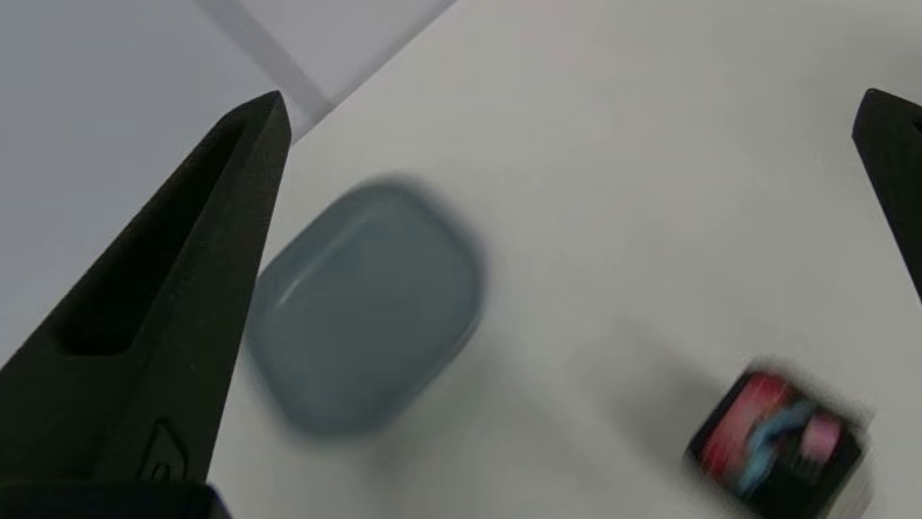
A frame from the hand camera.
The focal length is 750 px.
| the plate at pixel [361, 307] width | 6 in |
